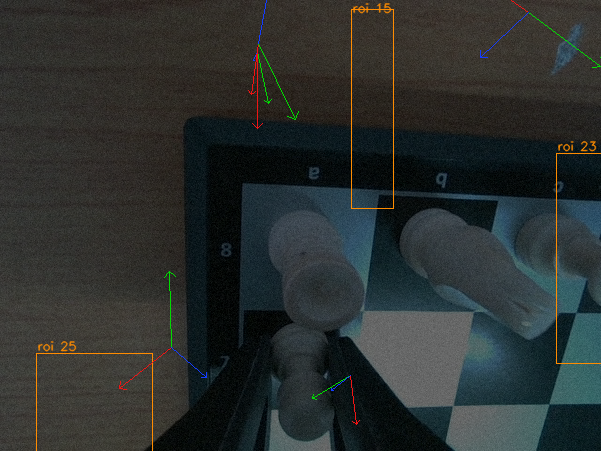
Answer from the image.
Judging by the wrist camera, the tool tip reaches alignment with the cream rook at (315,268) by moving up.
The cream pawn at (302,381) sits 0.08 m from the camera.
